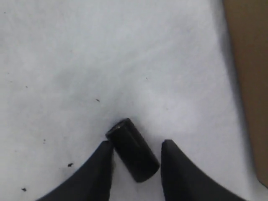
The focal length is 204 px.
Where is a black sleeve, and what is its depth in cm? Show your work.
Location: (132, 149)
Endpoints: (120, 159), (146, 142)
Apparent size = √((146 − 120)² + (159 − 142)²) = 31 px
True size ≈ 1.6 cm
Distance = focal length × true size / apparent size = 204 × 1.6 / 31 = 10.5 cm
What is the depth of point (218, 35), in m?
0.127
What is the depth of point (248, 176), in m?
0.144
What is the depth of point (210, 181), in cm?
6.4
